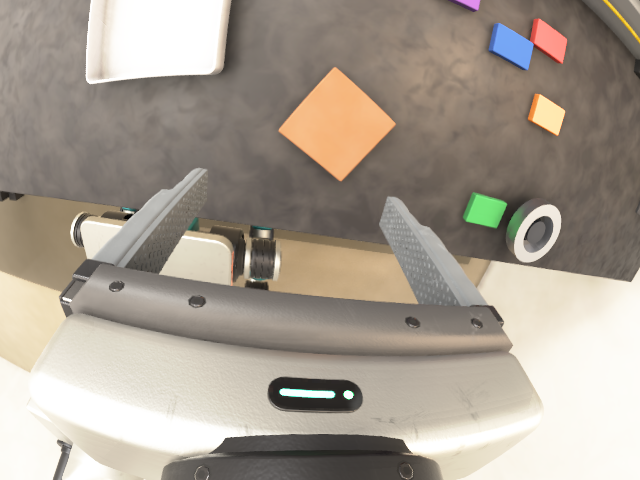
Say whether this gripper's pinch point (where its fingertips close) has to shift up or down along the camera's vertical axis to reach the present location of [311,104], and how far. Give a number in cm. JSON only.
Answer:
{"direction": "up", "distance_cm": 11.1}

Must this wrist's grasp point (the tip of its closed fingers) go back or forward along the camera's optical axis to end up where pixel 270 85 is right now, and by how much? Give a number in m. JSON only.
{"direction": "forward", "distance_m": 0.073}

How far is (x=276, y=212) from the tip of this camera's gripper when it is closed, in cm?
15.3

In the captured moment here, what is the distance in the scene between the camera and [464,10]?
23.5 cm

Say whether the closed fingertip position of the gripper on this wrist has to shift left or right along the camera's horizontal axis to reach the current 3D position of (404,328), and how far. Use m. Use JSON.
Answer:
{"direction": "right", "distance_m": 0.039}

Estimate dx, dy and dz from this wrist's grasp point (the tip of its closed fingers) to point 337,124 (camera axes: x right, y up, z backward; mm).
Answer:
(35, 93, -91)

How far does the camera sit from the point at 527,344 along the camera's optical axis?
3.286ft

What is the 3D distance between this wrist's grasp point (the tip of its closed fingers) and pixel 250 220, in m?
0.17

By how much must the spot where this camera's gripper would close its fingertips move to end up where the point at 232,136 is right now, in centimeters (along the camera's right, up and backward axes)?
(-8.1, 8.4, -9.8)

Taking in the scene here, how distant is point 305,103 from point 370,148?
87 millimetres

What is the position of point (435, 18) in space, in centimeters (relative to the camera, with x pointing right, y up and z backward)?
(12.7, 24.4, -24.2)

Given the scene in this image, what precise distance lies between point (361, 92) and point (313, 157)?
88 millimetres

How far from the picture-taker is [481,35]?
0.818 feet

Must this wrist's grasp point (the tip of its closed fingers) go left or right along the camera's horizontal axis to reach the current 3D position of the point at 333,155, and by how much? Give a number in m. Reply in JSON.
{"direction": "right", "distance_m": 0.031}

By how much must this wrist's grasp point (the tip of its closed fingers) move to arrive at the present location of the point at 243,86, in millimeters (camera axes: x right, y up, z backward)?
(-65, 132, -71)

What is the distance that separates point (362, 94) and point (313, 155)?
0.09 metres

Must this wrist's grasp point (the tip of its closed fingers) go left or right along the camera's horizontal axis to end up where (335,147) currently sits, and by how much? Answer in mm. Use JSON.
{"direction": "right", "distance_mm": 33}

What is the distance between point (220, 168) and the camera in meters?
0.32

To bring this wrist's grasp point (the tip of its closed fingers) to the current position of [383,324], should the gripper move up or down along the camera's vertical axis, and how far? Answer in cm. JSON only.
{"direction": "down", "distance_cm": 5.3}

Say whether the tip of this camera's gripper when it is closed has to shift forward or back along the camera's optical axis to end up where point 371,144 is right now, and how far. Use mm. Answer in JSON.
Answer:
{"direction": "forward", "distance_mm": 104}
